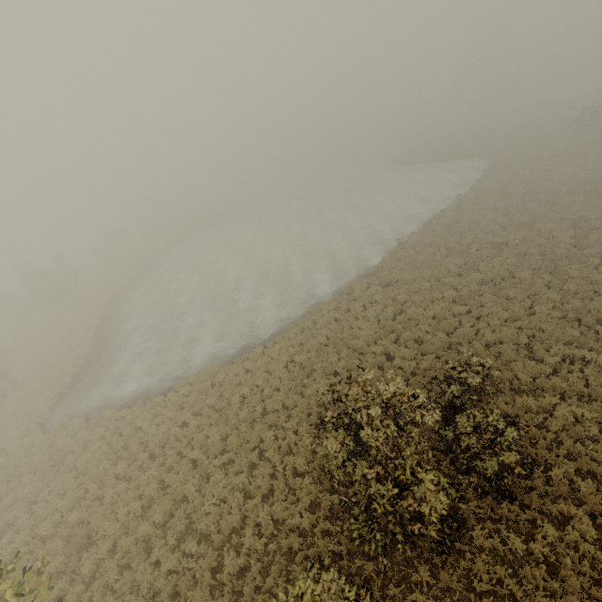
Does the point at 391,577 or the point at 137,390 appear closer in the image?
the point at 391,577

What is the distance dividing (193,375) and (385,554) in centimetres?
1308

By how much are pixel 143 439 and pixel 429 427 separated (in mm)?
13103

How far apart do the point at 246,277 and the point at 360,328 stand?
51.3ft

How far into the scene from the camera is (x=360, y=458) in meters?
8.27

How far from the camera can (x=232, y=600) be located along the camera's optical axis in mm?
8859

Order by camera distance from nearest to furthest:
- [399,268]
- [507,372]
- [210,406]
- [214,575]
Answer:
[214,575] → [507,372] → [210,406] → [399,268]

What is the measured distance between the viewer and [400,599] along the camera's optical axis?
793 cm

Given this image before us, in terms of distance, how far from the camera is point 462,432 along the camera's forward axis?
891 cm

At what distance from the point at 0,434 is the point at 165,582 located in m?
16.5

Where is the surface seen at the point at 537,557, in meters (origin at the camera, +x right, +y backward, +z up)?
(6.14, -7.82, -6.66)

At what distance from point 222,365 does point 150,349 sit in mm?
8403

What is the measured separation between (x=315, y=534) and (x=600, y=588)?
7095 millimetres

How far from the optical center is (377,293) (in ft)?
65.3

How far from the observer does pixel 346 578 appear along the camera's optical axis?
806cm

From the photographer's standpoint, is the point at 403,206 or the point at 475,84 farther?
the point at 475,84

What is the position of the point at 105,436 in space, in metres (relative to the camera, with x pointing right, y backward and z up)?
(-9.97, -15.38, -6.95)

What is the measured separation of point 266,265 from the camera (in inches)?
1214

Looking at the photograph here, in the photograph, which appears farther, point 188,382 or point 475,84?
point 475,84

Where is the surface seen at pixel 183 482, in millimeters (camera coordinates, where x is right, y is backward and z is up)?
(-4751, -12211, -7346)

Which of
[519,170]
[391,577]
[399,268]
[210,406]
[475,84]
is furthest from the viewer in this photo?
[475,84]
